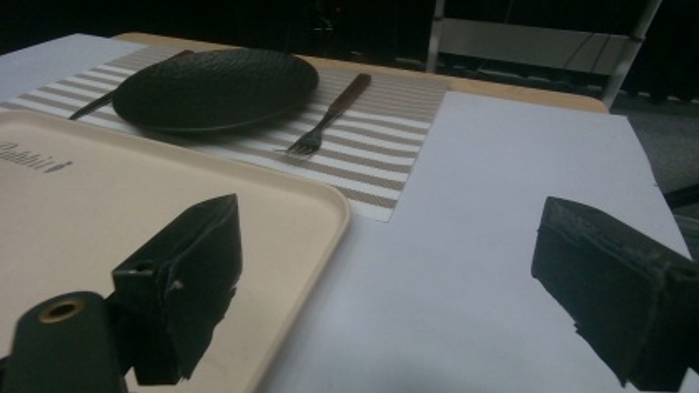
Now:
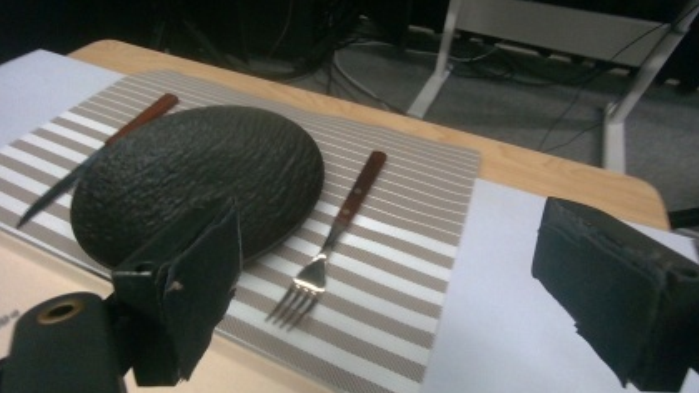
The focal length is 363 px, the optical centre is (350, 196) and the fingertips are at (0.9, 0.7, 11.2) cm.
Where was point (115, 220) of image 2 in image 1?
[147, 112]
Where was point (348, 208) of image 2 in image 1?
[338, 102]
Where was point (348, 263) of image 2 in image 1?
[338, 133]
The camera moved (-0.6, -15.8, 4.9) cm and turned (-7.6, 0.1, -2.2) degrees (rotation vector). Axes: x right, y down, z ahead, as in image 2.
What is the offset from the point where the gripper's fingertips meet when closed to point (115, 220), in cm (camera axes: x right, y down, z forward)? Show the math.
Match in image 1: (147, 112)
Lens distortion: small
Without the rotation = (147, 112) rotated by (7.6, -0.1, 2.2) degrees = (142, 51)
Shift in y = 51 - 220 = -169 px
Pixels from centre = 51 - 196 = -145 px
Depth = (focal length · move down - pixels from centre · move ahead) / shift = (363 · (-15.8) - (-145) · 4.9) / (-169) = (-5735.4 - (-710.5)) / (-169) = -5024.9 / (-169) = 29.7 cm
Right of the camera ≈ -19.4 cm
Down from the camera ≈ 2.0 cm
Offset = (right, down, depth) - fingertips = (-19.4, 2.0, 29.7) - (0.9, 0.7, 11.2) = (-20.3, 1.3, 18.5) cm
If I closed now, would that point be between the fingertips? no
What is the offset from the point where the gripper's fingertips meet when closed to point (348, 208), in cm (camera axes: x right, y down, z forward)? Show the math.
Match in image 1: (338, 102)
Lens distortion: small
Without the rotation = (338, 102) rotated by (7.6, -0.1, 2.2) degrees = (342, 48)
Shift in y = 48 - 208 = -160 px
Pixels from centre = 48 - 196 = -148 px
Depth = (focal length · move down - pixels from centre · move ahead) / shift = (363 · (-15.8) - (-148) · 4.9) / (-160) = (-5735.4 - (-725.2)) / (-160) = -5010.2 / (-160) = 31.3 cm
Right of the camera = (x - centre x) · depth / focal length = (348 - 350) · 31.3 / 363 = -0.2 cm
Down from the camera = (y - centre y) · depth / focal length = (208 - 196) · 31.3 / 363 = 1.0 cm
Offset = (right, down, depth) - fingertips = (-0.2, 1.0, 31.3) - (0.9, 0.7, 11.2) = (-1.1, 0.3, 20.1) cm
If I closed now, would that point be between the fingertips? no
